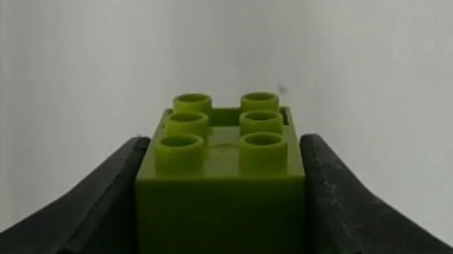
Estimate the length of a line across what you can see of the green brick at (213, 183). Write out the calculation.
Real size ≈ 3.0 cm
Edges: (135, 185), (302, 181)
Size in the image = √((302 − 135)² + (185 − 181)²) = 167 px
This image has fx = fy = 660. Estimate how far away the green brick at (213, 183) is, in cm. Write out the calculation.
Distance from the camera = focal length × real size ÷ size in the image = 660 × 3.0 ÷ 167 = 11.9 cm
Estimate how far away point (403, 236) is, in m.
0.089
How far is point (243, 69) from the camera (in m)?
0.404
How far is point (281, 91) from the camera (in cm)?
39.3
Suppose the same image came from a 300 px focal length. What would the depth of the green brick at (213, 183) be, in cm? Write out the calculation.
Distance from the camera = focal length × real size ÷ size in the image = 300 × 3.0 ÷ 167 = 5.4 cm
